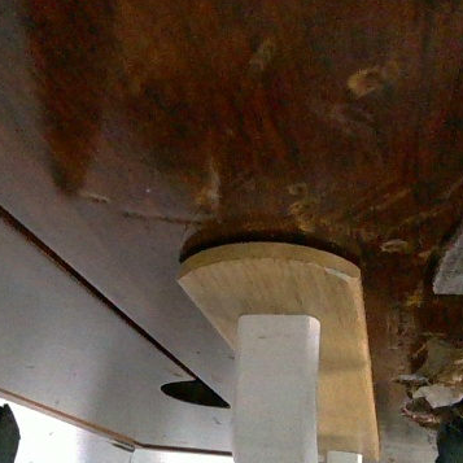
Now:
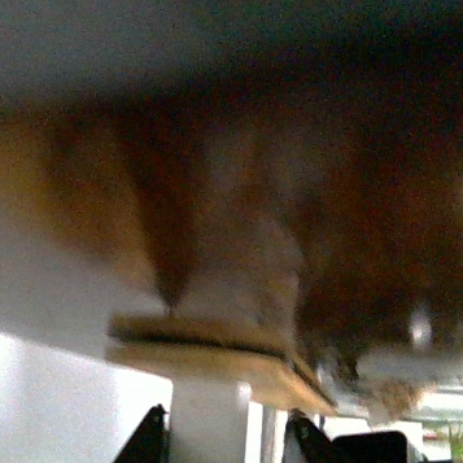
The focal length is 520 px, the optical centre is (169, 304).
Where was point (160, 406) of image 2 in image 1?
moved
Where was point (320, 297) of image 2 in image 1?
moved
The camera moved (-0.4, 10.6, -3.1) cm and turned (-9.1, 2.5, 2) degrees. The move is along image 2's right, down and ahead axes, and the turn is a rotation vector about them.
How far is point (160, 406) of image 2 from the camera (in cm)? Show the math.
Match in image 1: it moved, so can't triangulate
Estimated depth ~ 9.3 cm
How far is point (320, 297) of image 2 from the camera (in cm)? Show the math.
Match in image 1: it moved, so can't triangulate
Estimated depth ~ 6.8 cm
